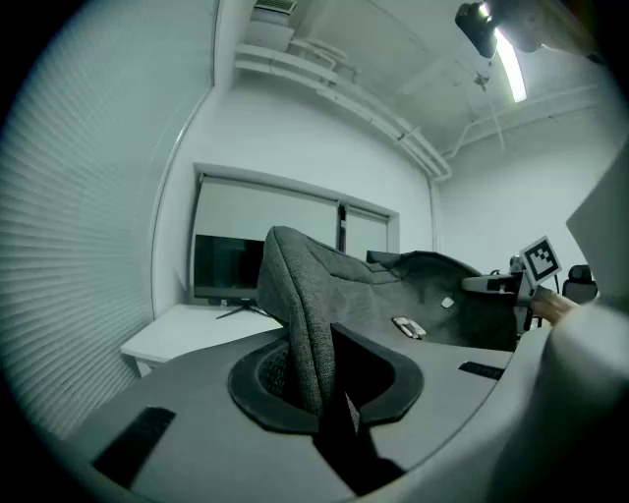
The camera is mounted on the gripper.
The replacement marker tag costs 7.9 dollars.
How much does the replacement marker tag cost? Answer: 7.9 dollars
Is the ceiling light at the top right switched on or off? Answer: The ceiling light is switched on.
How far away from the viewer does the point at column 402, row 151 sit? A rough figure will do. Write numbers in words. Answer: One hundred eighty-three centimetres
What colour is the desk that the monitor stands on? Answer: White
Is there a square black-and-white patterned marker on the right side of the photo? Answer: Yes, there is a square black-and-white marker on the right.
